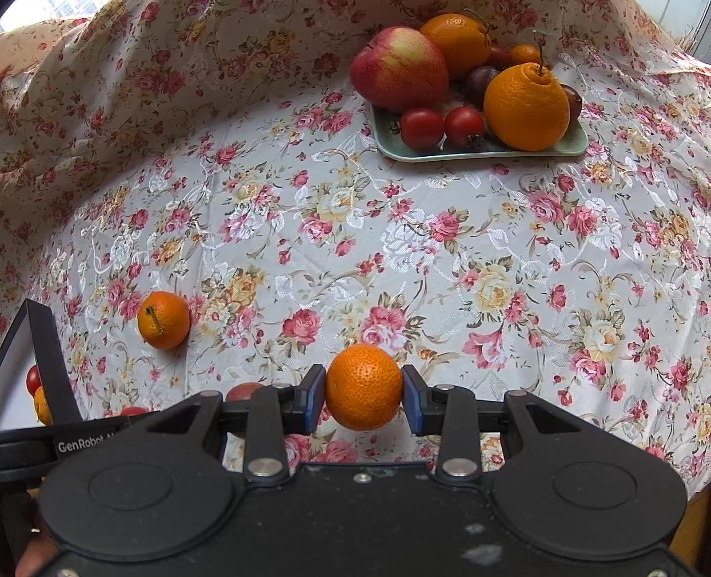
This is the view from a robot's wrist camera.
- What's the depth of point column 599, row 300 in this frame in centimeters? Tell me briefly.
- About 18.7 centimeters from the camera.
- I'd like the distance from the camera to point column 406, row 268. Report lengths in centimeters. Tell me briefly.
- That's 21.4 centimeters.
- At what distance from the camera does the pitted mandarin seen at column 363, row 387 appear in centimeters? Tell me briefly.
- 12.0 centimeters, roughly.
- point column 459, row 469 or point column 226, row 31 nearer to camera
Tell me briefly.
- Point column 459, row 469, I think.
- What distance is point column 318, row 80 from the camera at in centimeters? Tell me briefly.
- About 28.2 centimeters from the camera.
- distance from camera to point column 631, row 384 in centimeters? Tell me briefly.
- That's 16.6 centimeters.
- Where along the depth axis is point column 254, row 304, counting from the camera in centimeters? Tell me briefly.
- About 22.0 centimeters from the camera.
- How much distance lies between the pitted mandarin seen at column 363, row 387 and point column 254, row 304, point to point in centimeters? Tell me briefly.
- Roughly 12.8 centimeters in a straight line.
